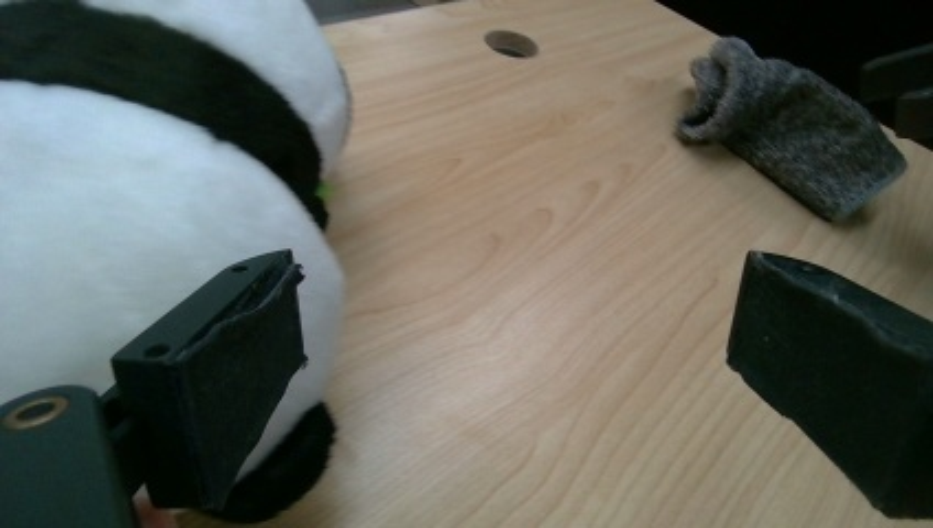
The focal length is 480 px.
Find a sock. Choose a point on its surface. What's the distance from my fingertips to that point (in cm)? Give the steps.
Where the fingertips would meet: pixel (509, 272), depth ≈ 11.2 cm
Sock: pixel (797, 126), depth ≈ 33.8 cm
Forward = object depth − fingertip depth = 33.8 − 11.2 = 22.6 cm
Right of the fingertips ≈ 22.6 cm
Down from the fingertips ≈ -10.0 cm
Distance = √(forward² + right² + down²) = √(22.6² + 22.6² + (-10.0)²) = 33.5 cm
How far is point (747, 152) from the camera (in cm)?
35.8
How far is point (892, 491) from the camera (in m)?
0.062
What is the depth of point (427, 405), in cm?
19.8
